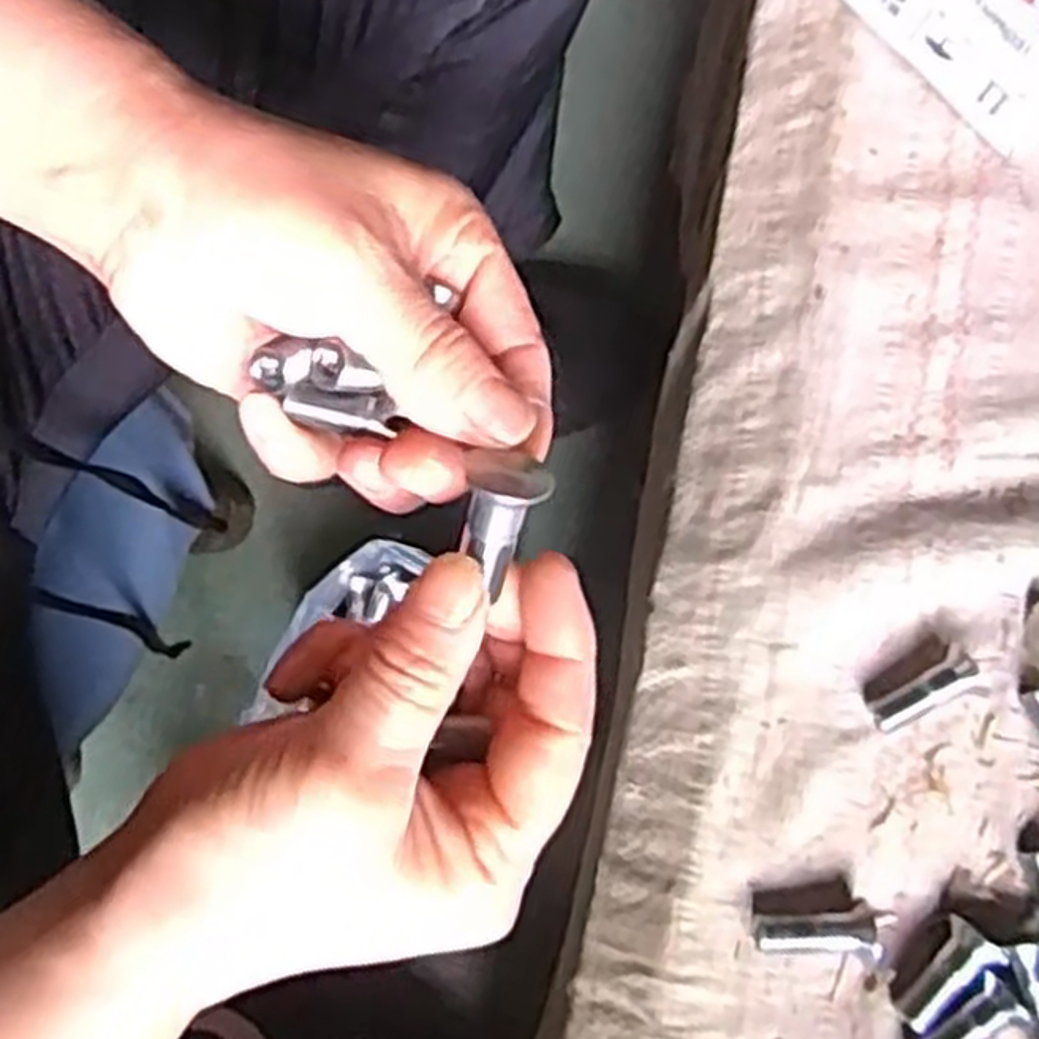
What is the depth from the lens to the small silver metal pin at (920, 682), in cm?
36.4
